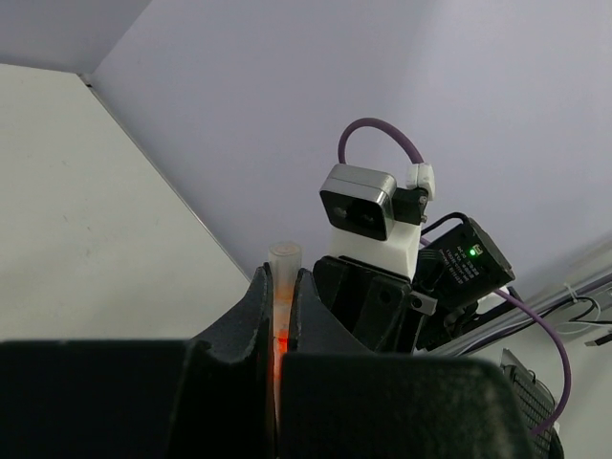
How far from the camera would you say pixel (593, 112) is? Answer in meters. Depth: 0.690 meters.
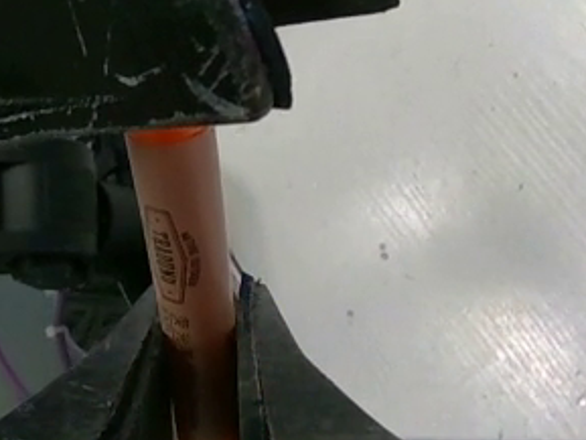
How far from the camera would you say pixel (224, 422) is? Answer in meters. Depth: 0.124 meters.
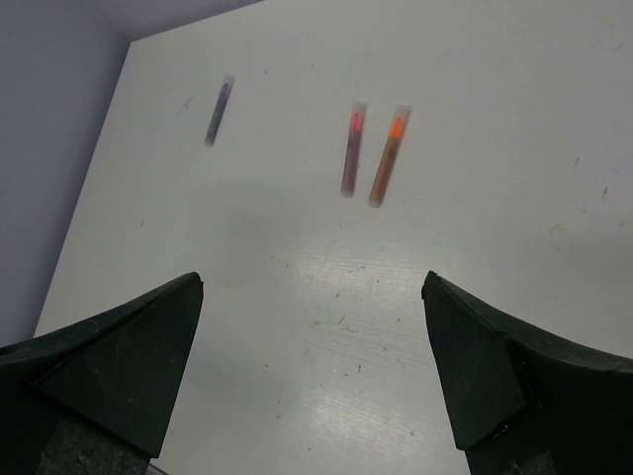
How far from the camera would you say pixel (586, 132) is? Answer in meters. Depth: 0.345 meters.
